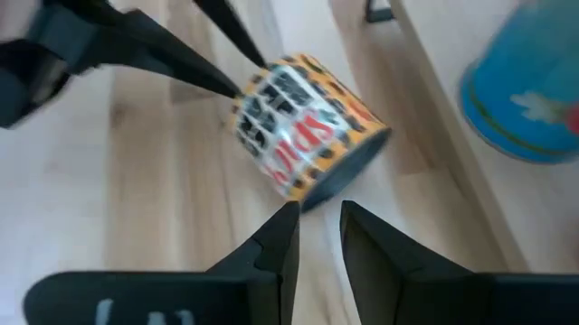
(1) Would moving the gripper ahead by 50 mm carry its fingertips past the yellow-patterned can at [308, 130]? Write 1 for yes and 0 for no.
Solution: 1
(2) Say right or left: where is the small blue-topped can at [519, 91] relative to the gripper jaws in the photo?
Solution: Right
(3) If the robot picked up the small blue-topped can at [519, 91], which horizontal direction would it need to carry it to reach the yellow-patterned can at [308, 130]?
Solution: Left
